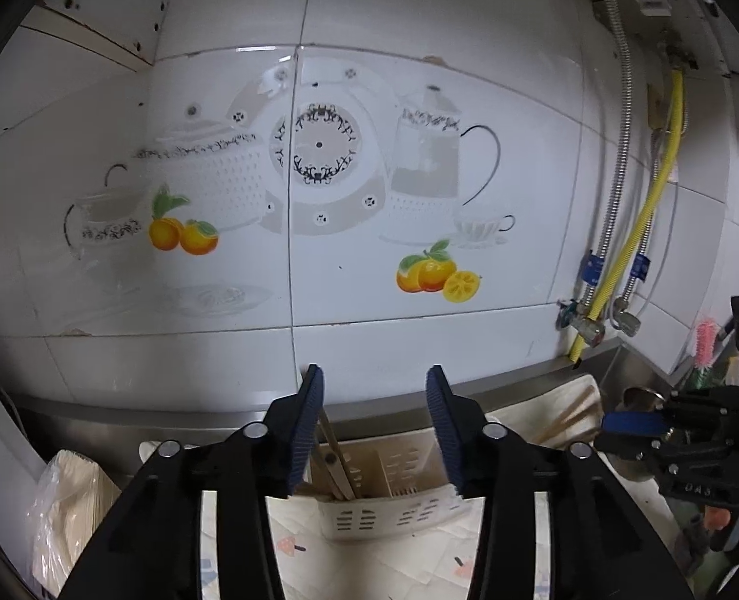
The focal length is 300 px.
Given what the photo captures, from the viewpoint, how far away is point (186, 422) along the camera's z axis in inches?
10.81

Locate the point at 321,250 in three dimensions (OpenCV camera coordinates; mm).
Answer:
(-41, -43, 252)

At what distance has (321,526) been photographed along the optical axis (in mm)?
242

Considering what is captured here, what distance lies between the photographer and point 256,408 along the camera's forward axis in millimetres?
312

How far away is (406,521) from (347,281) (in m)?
0.26

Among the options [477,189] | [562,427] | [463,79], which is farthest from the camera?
[562,427]

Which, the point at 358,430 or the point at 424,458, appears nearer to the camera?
the point at 424,458

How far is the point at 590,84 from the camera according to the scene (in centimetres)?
23.0

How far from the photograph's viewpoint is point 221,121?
180 mm

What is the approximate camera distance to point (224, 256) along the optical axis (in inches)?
9.05

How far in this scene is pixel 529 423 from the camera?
0.41m

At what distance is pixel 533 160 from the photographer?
0.861ft

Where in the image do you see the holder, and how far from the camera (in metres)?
(392, 509), 0.221 metres

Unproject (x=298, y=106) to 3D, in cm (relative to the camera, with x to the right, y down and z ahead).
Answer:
(-5.5, -14.9, 19.2)

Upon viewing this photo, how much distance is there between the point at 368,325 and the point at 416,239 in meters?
0.10

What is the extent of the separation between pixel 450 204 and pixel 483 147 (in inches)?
2.66

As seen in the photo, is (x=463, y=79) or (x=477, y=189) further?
(x=477, y=189)

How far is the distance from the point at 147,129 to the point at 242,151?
0.294 ft
